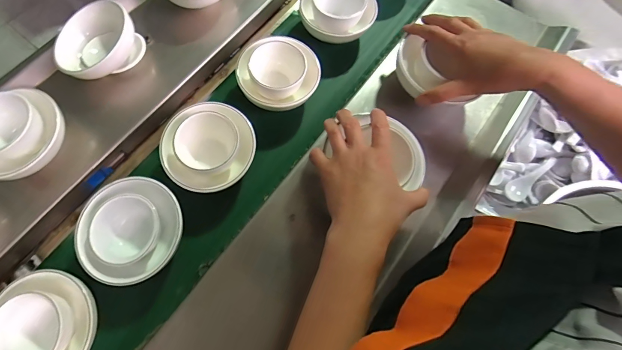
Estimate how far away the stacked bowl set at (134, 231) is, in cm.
39.9
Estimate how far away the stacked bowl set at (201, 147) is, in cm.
44.9
